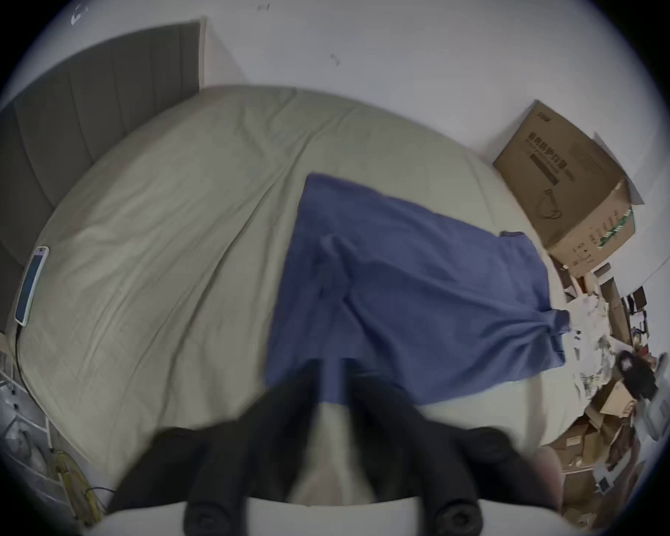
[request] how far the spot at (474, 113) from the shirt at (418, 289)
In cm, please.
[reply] About 101.5 centimeters
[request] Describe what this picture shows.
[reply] A black two-fingered gripper is held over a bed with a pale greenish sheet, where a piece of blue fabric lies spread out, with a cardboard box and clutter off to the right.
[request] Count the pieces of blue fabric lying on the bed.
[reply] One
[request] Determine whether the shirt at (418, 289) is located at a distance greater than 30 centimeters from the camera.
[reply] No
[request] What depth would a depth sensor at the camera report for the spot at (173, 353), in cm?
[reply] About 14.8 centimeters
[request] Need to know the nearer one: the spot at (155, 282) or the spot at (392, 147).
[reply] The spot at (155, 282)
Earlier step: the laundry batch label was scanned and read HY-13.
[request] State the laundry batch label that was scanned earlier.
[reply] HY-13
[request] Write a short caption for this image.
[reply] Gripper above blue cloth on a bed
